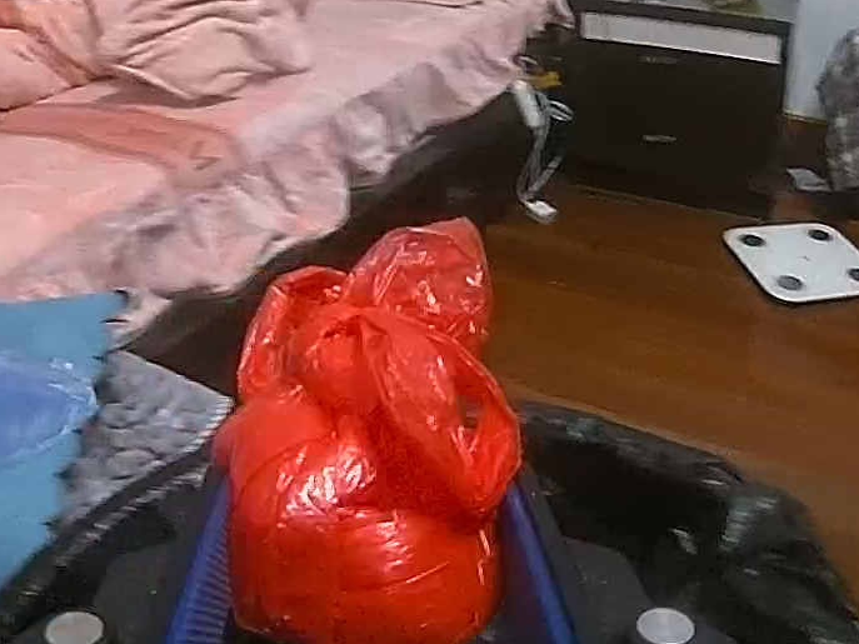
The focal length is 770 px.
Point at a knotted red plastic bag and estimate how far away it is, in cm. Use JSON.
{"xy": [369, 442], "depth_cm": 11.8}
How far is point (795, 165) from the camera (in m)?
1.751
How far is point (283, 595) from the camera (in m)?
0.110
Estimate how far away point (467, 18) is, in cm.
155.4
